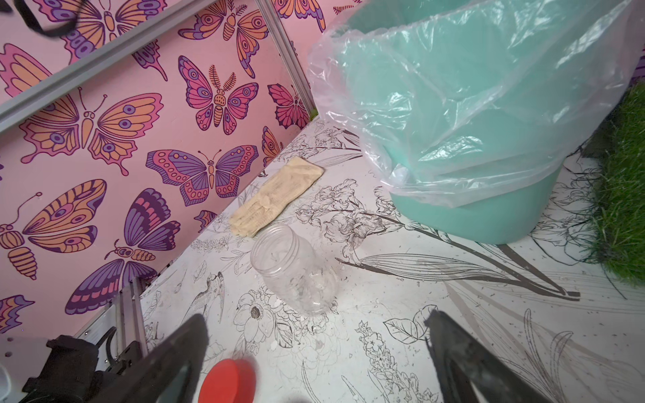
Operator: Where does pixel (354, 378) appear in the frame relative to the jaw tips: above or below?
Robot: In the frame, pixel (354, 378) is below the jaw tips.
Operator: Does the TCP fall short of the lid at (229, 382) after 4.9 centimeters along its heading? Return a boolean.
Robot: true
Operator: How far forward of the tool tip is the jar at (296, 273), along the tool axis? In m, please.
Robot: That'd be 0.141 meters.
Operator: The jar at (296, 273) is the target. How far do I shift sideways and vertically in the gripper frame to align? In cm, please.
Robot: You'd move 2.6 centimeters left and 10.8 centimeters down.
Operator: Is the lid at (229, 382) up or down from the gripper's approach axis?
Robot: Shift down.
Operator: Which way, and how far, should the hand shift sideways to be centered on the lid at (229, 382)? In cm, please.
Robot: Looks like 11.4 centimeters left.
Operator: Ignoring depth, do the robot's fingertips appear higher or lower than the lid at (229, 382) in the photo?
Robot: In the photo, the robot's fingertips appear higher than the lid at (229, 382).
